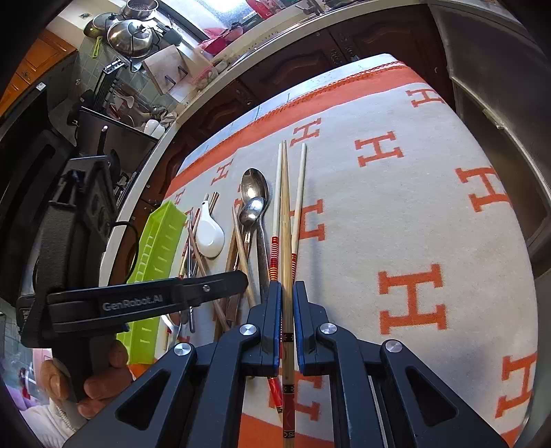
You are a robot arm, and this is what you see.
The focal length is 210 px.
Range to the surface at (286, 138) (millimetres)? Answer: Around 292 mm
Tell me how far into the scene the surface at (244, 119) sits, measured from the camera. Report lengths in millimetres. Answer: Around 458 mm
What distance is the surface at (367, 220) from the camera at (millimetres)? Answer: Around 164 mm
